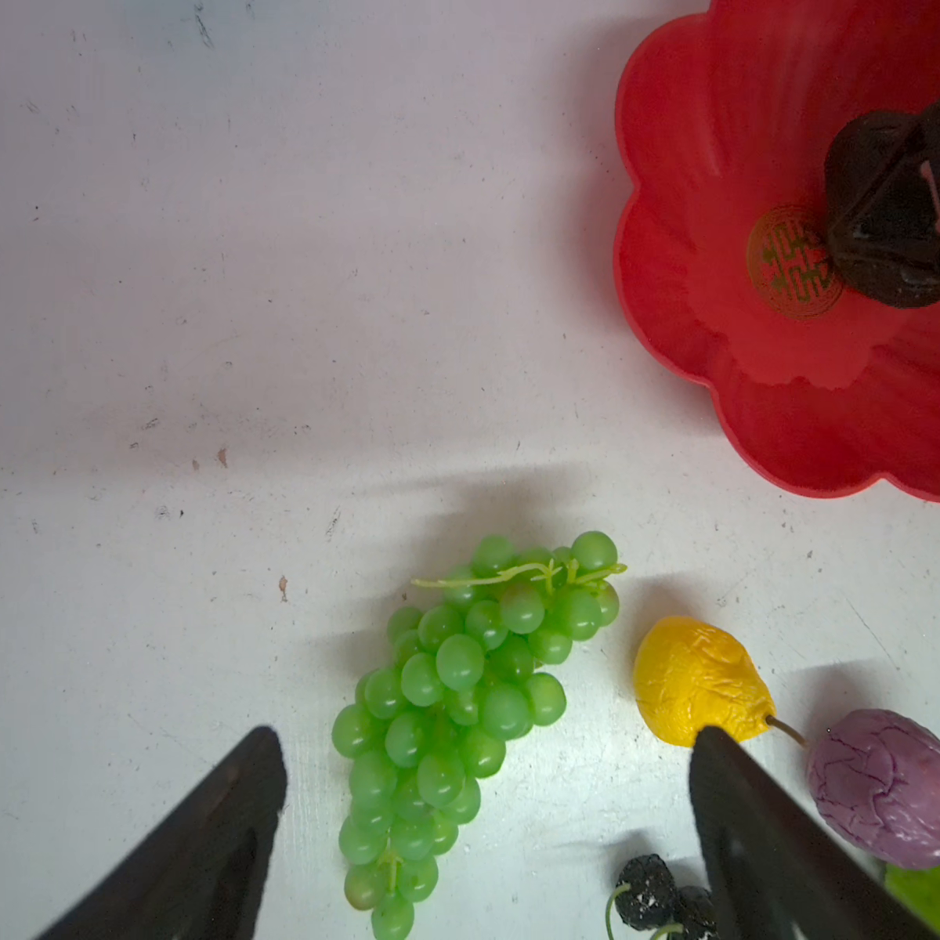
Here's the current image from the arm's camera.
In this photo, would you say the glossy scalloped bowl seen at (859, 393) is down or up from the veined purple ball? -> up
To get to the yellow fruit seen at (697, 683), must the glossy scalloped bowl seen at (859, 393) move right or left in the picture? -> left
To bring the yellow fruit seen at (697, 683) to the veined purple ball, should the robot move it toward the left or the right side of the image? -> right
